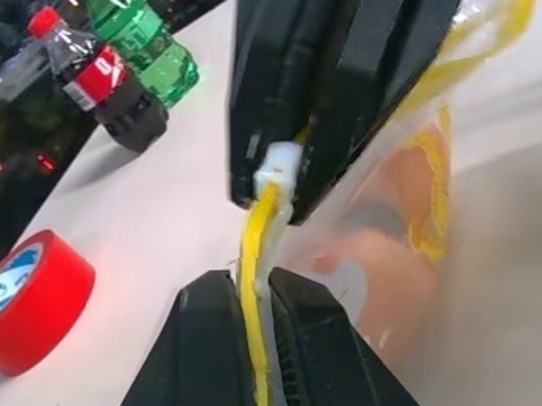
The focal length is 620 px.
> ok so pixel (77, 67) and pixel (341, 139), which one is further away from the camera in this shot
pixel (77, 67)
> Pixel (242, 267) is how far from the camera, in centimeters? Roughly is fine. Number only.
9
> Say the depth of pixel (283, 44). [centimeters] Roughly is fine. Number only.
10
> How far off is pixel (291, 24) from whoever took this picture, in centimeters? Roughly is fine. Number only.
10
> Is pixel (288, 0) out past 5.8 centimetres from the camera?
Yes
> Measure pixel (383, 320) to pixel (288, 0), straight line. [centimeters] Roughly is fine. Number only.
15
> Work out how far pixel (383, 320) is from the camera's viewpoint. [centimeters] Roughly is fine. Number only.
22
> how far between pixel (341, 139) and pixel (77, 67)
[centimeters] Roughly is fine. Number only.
48
